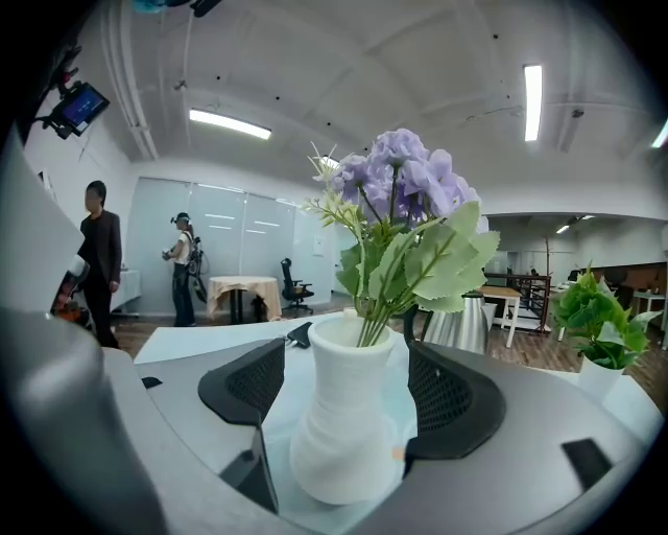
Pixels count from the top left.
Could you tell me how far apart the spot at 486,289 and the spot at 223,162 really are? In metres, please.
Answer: 5.24
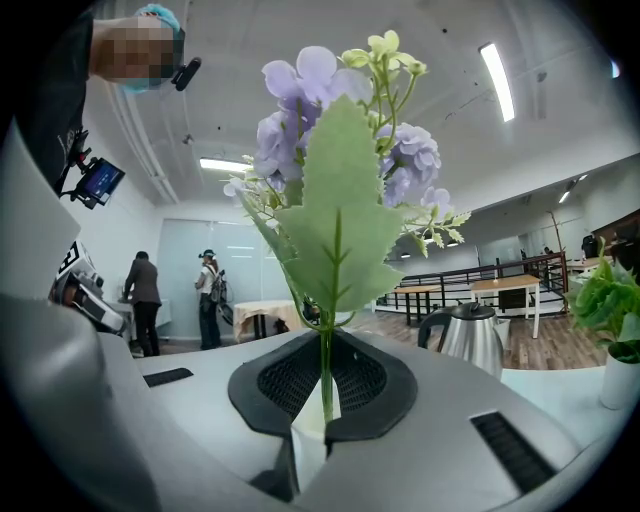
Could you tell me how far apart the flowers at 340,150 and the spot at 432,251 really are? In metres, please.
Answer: 4.95
